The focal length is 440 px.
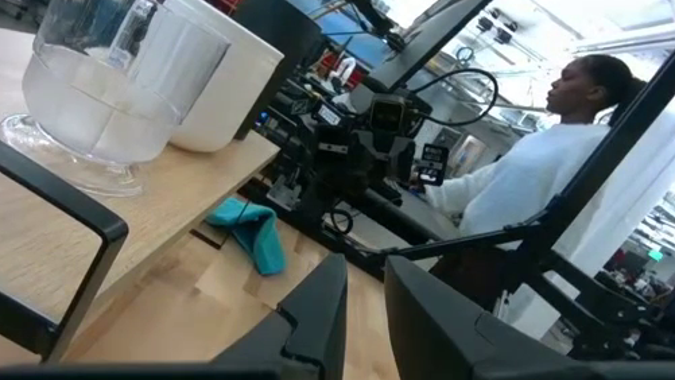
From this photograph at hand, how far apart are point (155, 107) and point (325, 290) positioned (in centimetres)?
19.9

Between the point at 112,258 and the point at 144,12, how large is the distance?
15.9 centimetres

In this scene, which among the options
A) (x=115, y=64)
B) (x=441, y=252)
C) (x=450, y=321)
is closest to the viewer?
(x=450, y=321)

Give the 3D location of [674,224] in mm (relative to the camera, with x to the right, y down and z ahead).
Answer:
(3095, 317, 4040)

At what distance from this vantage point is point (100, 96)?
0.225 meters

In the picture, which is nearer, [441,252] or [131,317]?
[131,317]

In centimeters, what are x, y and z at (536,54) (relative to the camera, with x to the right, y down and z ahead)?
(195.0, -132.5, 431.9)

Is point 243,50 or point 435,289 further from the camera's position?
point 243,50

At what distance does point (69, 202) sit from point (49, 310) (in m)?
0.032

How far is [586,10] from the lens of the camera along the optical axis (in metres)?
3.972

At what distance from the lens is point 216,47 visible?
260 mm

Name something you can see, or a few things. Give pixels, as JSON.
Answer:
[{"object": "glass cup", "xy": [94, 72]}, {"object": "mug", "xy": [206, 74]}]

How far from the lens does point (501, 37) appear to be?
4.377 metres

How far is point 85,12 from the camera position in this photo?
213mm

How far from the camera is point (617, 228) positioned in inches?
115.68

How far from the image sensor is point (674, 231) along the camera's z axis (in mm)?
4034

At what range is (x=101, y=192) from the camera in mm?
224

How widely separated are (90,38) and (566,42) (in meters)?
4.809
